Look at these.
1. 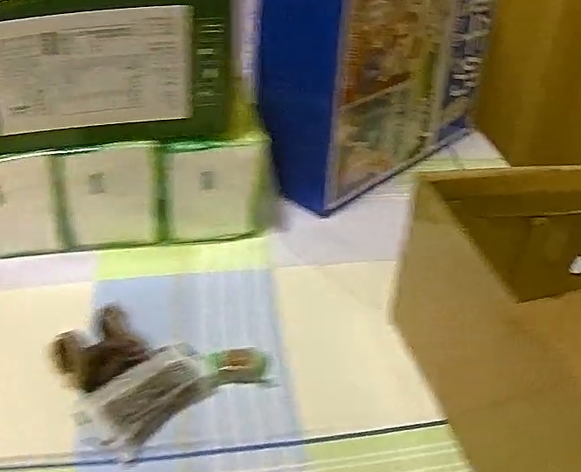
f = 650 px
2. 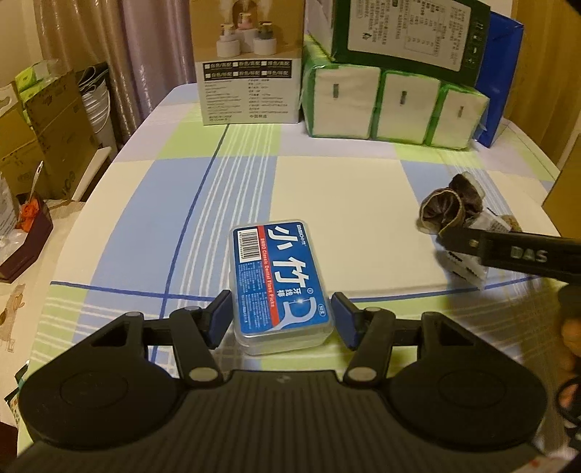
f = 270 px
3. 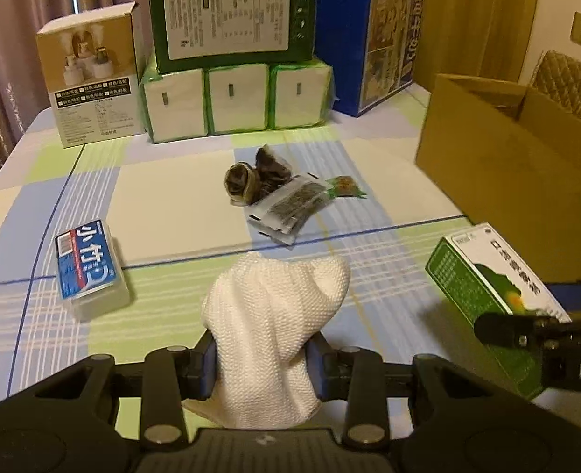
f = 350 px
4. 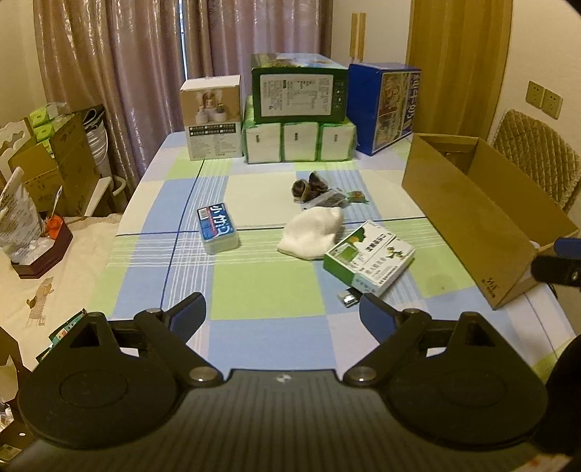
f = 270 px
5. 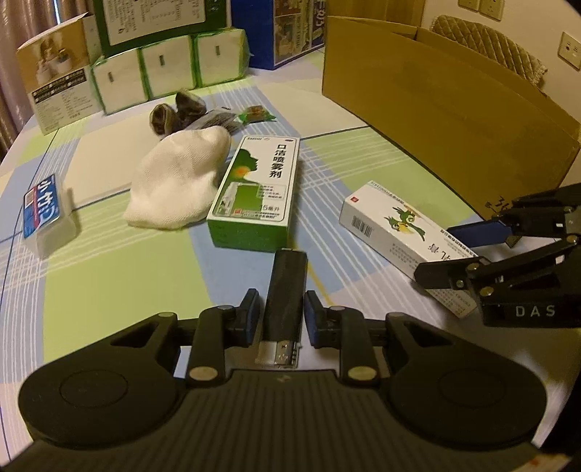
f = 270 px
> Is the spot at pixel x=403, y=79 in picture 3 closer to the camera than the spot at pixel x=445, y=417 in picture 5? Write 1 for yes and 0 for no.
0
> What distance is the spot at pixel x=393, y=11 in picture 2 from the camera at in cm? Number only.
19.9
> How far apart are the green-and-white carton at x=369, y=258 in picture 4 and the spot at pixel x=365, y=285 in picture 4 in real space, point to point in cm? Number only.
5.3
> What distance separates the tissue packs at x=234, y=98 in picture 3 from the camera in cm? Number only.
42.6
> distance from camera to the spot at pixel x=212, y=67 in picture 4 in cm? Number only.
128.5
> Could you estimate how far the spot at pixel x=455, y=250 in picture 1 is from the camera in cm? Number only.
38.1
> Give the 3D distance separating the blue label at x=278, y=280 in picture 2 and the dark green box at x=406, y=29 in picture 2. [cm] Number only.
29.1
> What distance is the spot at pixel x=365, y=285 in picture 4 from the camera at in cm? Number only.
32.6
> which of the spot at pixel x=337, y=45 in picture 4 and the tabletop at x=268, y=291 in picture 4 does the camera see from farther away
spot at pixel x=337, y=45 in picture 4
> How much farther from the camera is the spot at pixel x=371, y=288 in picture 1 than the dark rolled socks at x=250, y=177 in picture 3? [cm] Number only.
21.0
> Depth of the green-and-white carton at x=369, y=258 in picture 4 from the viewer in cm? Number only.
36.6
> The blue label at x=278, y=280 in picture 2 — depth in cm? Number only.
14.9
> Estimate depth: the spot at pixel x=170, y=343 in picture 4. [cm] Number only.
7.3
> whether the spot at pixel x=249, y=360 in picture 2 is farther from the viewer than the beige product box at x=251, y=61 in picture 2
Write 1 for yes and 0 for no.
0
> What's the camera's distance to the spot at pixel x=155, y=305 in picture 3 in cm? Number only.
26.2
